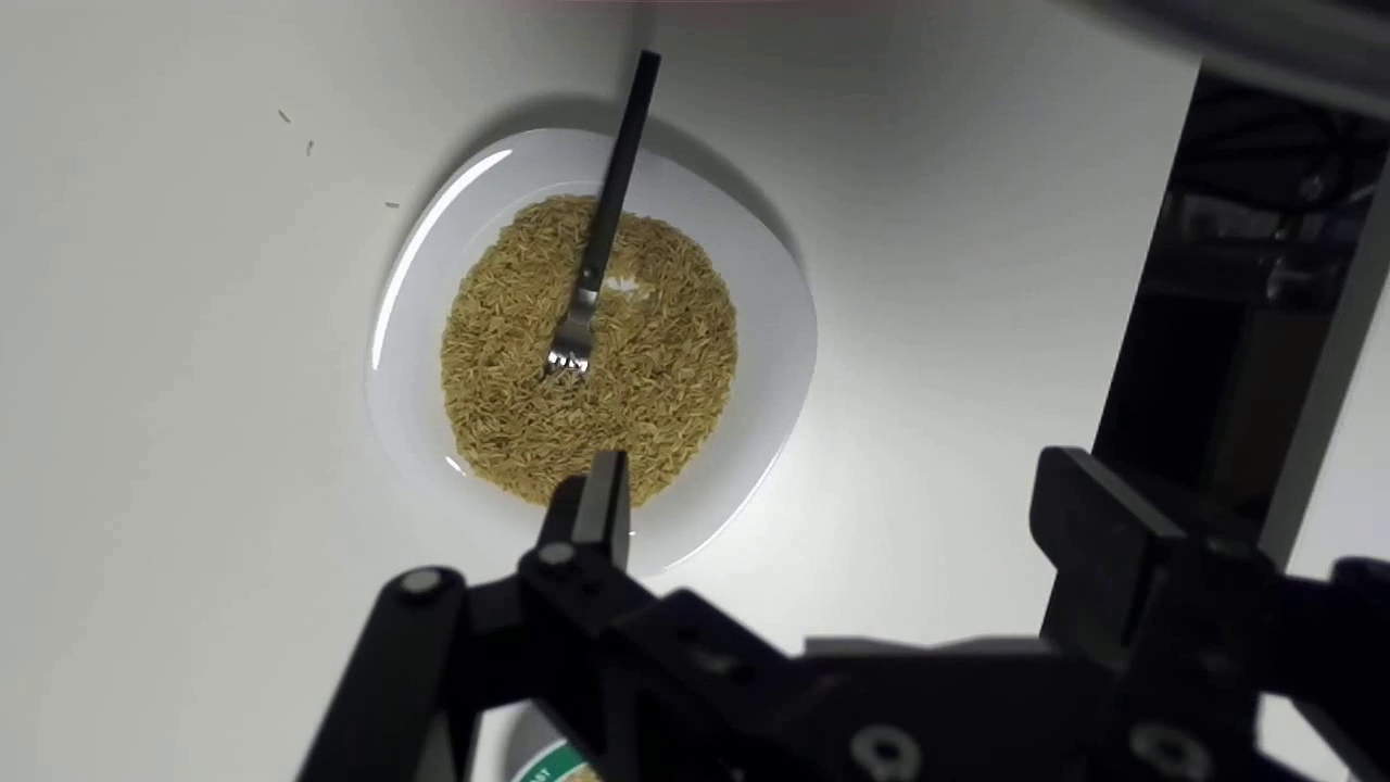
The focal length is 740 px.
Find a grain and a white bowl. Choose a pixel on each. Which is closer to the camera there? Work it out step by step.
Grain: pixel (533, 419), depth ≈ 40.3 cm
White bowl: pixel (538, 164), depth ≈ 35.9 cm
Compare the depths: 35.9 < 40.3
Closer: white bowl
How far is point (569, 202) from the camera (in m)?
0.37
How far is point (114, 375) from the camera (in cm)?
41.0
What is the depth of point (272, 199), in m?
0.39
